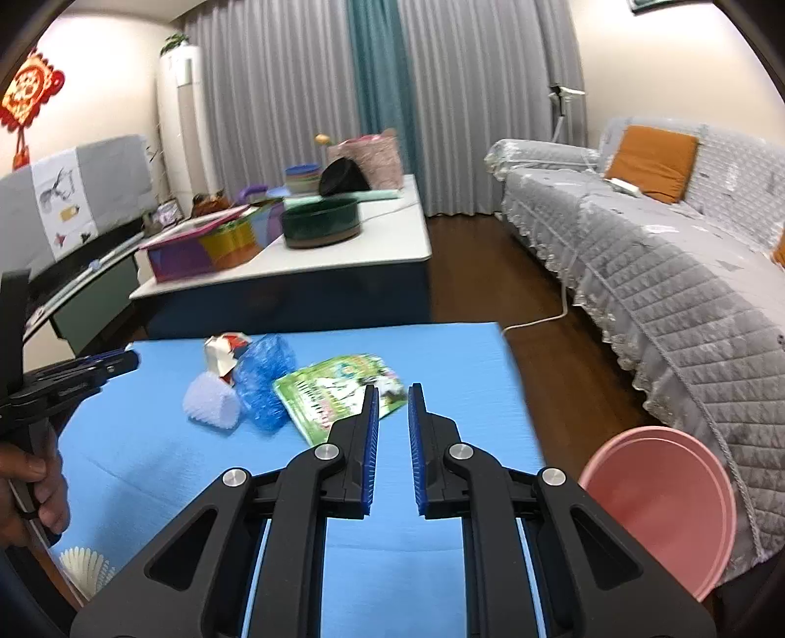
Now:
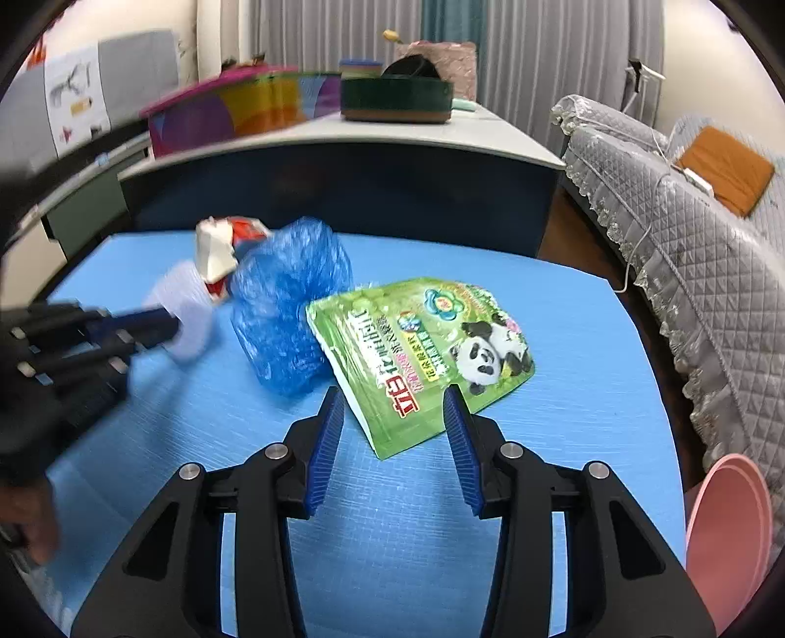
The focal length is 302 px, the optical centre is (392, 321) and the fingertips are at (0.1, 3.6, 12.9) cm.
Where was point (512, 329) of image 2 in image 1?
[391, 377]
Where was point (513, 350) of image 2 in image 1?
[391, 389]
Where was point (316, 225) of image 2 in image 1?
[273, 337]
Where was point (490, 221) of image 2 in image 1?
[393, 305]
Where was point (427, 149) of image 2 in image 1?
[340, 269]
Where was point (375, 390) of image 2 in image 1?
[310, 420]
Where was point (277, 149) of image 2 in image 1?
[245, 281]
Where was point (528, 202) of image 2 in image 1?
[414, 288]
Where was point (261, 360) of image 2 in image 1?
[253, 411]
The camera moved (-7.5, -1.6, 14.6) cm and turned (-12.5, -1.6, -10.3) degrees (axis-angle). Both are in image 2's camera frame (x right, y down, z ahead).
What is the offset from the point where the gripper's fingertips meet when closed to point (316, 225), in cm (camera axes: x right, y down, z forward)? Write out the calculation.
Same point in image 1: (273, 337)
Lens distortion: too large to triangulate
Depth by eye: about 18.0 cm
Right of the camera: about -4.8 cm
Down from the camera: about -6.1 cm
From the fingertips = (right, down, depth) - fingertips = (-4.8, -6.1, 18.0) - (0.1, 3.6, 12.9) = (-4.9, -9.7, 5.1) cm
Between the fingers? no
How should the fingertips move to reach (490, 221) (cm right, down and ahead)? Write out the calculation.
Same point in image 1: (393, 305)
Lens distortion: too large to triangulate
Depth by eye: about 26.2 cm
Right of the camera: about 9.2 cm
Down from the camera: about -9.5 cm
From the fingertips = (right, down, depth) - fingertips = (9.2, -9.5, 26.2) - (0.1, 3.6, 12.9) = (9.1, -13.1, 13.3) cm
Between the fingers? no
